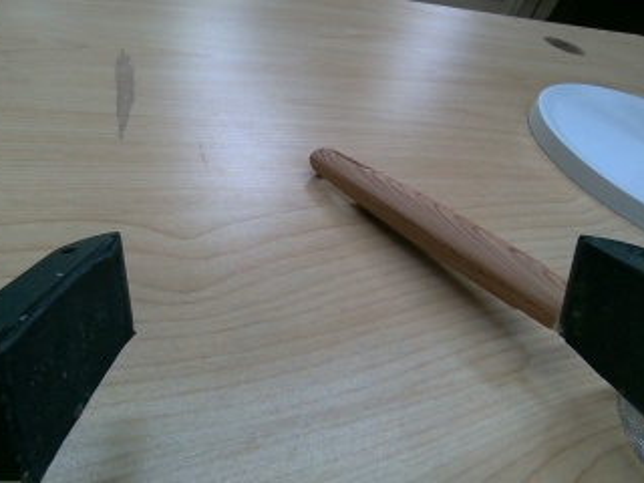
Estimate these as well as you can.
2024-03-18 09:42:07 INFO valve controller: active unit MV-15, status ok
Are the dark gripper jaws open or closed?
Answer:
Open
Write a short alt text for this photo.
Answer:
A brown wooden stick-like handle lies on a light wood-grain table between two dark gripper jaws, near a white object.
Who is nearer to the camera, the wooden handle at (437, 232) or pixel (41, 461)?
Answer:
pixel (41, 461)
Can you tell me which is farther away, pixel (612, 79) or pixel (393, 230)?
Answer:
pixel (612, 79)
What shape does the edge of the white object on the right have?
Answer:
Curved, like part of a circle
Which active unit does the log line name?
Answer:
MV-15
